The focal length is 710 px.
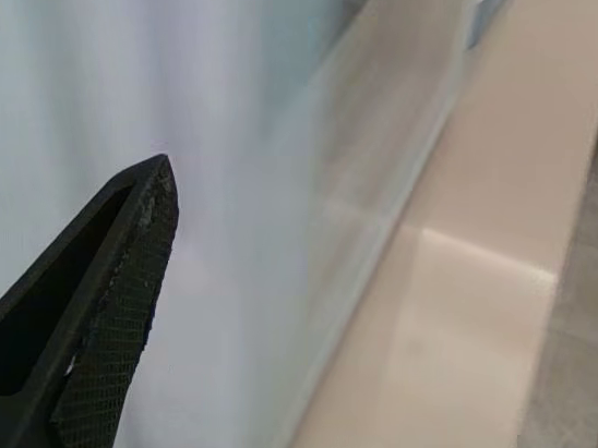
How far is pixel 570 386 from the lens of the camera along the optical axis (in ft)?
4.653

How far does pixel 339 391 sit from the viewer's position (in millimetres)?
387

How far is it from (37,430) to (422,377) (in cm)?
33.6

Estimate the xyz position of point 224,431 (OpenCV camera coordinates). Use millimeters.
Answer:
(-26, 75, 263)

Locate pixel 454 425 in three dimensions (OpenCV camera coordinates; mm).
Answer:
(85, 109, 376)

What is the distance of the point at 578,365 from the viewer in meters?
1.453

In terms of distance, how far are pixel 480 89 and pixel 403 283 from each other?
259 mm

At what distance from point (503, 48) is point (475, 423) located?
43.6 centimetres

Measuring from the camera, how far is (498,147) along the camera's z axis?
56.2cm

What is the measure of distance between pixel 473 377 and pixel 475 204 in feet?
0.507

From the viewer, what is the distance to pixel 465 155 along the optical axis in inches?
21.68

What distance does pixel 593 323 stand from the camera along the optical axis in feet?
5.039

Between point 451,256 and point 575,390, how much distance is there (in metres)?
1.103

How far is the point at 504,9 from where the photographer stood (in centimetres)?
75.1

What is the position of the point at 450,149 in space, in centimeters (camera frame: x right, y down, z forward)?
(12.2, -6.0, 55.6)

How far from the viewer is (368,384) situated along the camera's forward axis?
15.41 inches

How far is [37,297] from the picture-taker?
0.097 metres

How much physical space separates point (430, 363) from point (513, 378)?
49mm
